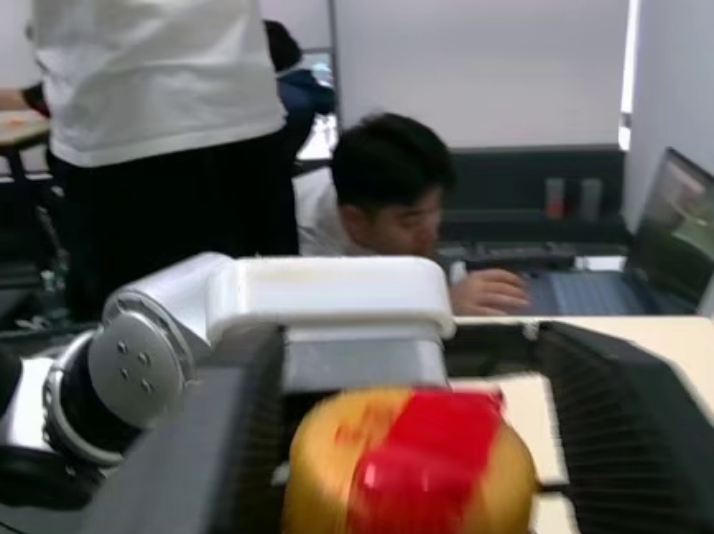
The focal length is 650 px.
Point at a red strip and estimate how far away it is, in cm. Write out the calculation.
Pixel: (415, 482)
Edge pixels: (366, 453), (474, 489)
Size in the image = √((474 - 366)² + (489 - 453)²) = 114 px
Real size ≈ 1.3 cm
Depth = focal length × real size / size in the image = 650 × 1.3 / 114 = 7.4 cm
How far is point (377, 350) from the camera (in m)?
0.11
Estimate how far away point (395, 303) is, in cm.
11.8
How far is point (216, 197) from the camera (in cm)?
93.1
